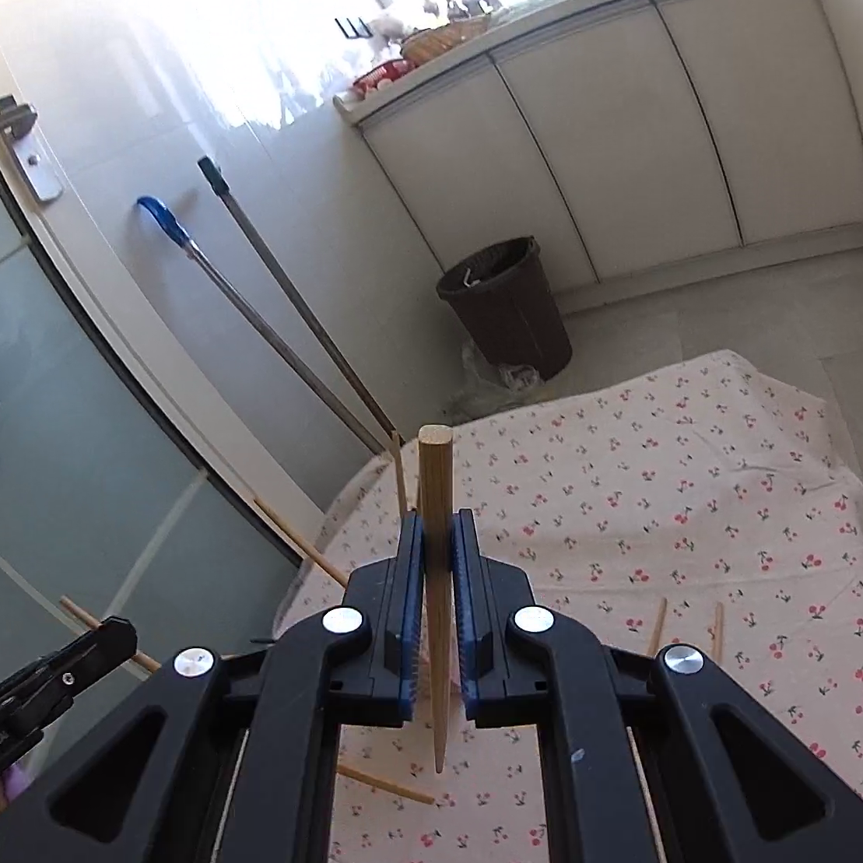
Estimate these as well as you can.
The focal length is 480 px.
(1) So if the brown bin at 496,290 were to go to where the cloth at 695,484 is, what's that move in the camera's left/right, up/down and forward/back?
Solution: 115mm to the right, 322mm down and 596mm back
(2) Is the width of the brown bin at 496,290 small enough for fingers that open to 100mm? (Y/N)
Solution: N
